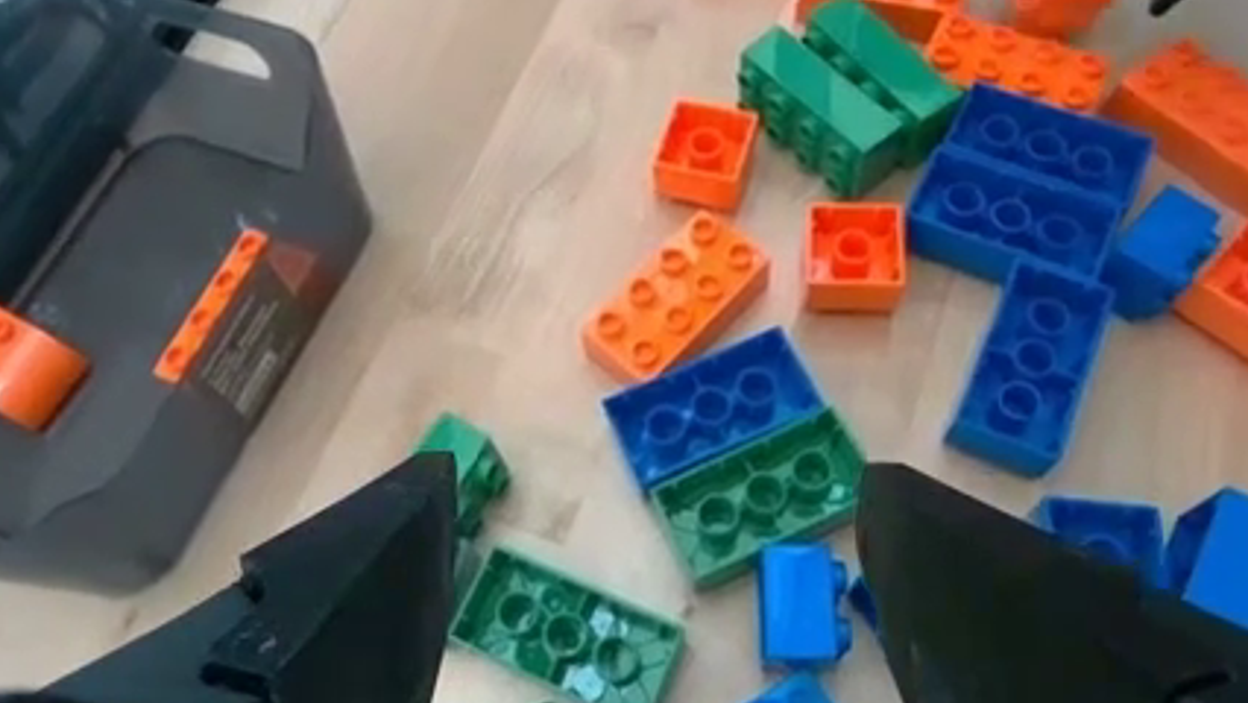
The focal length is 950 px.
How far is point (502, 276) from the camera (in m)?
0.366
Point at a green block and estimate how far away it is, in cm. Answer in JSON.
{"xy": [769, 493], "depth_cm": 30.4}
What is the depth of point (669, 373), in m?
0.313
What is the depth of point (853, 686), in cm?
28.7
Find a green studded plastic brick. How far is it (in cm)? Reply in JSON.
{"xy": [534, 619], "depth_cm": 29.1}
